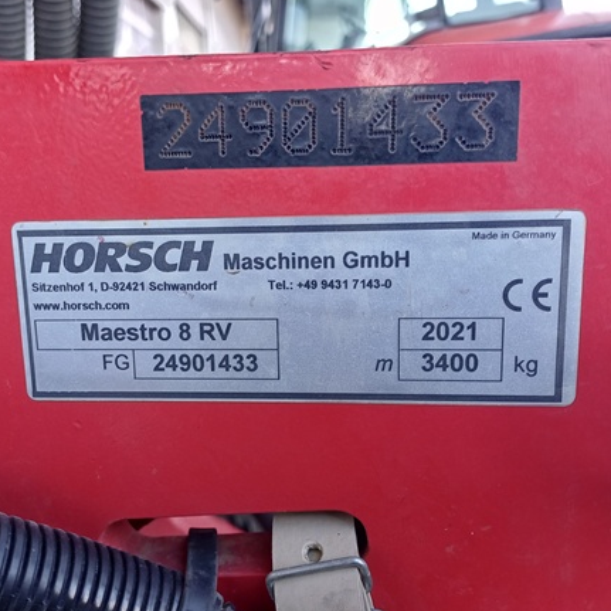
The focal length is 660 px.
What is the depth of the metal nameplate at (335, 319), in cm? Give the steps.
Edges: (21, 309), (579, 309)
Real size ≈ 13.1 cm
Size in pixels = 579 − 21 = 558 px
Distance from the camera = focal length × real size / size in pixels = 660 × 13.1 / 558 = 15.5 cm
